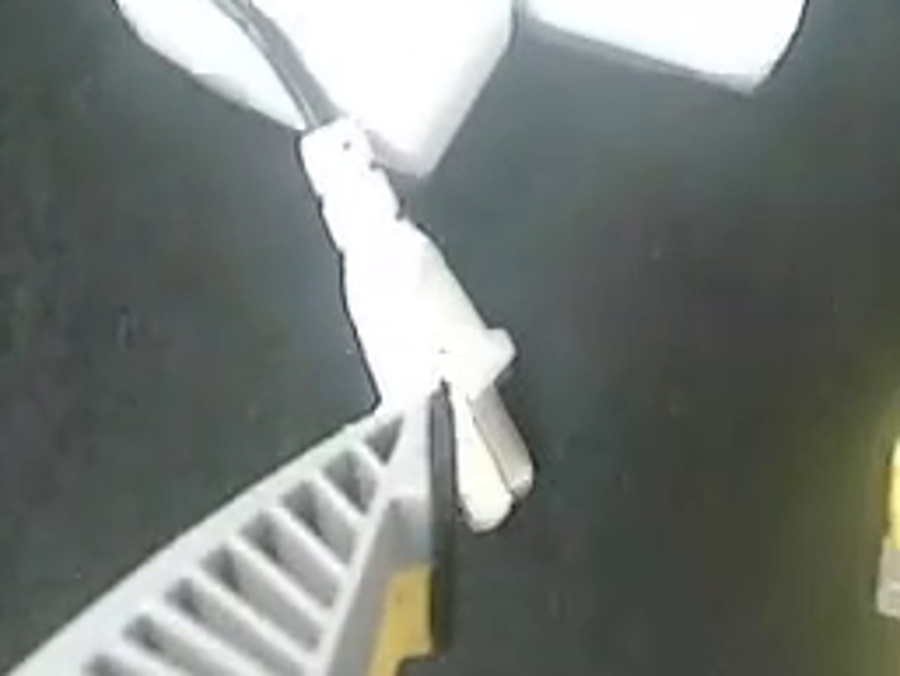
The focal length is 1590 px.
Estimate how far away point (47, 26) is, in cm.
22.2
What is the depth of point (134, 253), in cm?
21.5
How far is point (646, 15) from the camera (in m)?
0.22
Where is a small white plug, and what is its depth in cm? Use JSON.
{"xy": [418, 330], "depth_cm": 19.3}
